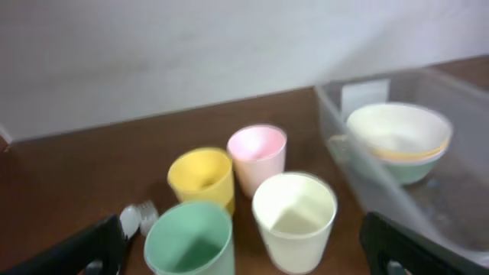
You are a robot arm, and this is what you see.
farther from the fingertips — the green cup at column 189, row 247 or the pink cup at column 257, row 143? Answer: the pink cup
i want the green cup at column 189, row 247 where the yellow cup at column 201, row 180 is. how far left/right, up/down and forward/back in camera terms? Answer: right by 0.2 cm / up by 6.2 cm / forward by 6.6 cm
